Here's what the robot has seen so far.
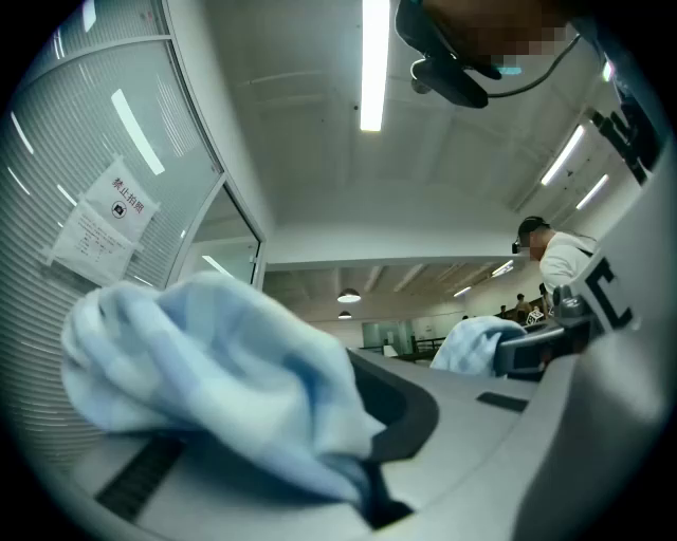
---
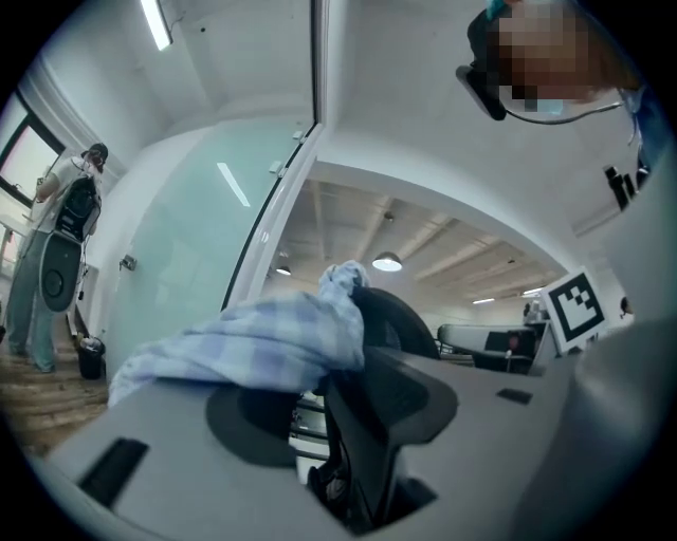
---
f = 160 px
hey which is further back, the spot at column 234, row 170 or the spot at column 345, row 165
the spot at column 345, row 165
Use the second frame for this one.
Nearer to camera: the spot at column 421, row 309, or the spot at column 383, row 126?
the spot at column 383, row 126
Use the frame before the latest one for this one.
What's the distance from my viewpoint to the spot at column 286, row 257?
1.93 metres
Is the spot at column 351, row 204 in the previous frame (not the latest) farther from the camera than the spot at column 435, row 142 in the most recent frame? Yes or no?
yes
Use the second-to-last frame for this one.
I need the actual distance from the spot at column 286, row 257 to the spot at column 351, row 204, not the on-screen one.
1.31 metres
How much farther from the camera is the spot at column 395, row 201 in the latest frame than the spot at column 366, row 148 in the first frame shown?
0.98 metres
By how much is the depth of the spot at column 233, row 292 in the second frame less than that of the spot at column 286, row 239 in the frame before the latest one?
1.52 metres
